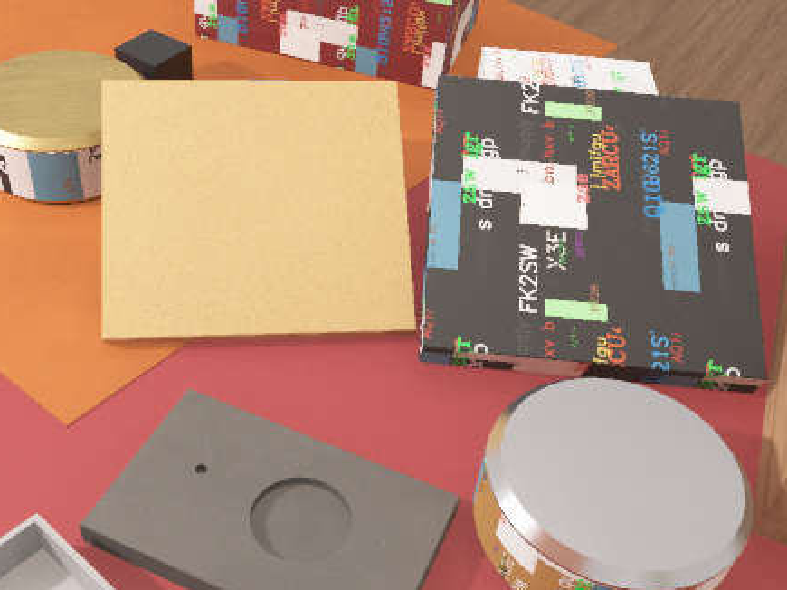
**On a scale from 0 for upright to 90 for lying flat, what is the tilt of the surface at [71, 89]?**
roughly 90°

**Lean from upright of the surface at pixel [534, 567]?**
roughly 0°

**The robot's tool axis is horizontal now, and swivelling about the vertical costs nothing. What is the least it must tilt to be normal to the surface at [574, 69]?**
roughly 90°

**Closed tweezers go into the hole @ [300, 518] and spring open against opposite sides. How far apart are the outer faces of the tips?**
roughly 0.03 m

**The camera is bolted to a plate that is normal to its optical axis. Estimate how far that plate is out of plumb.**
roughly 41°

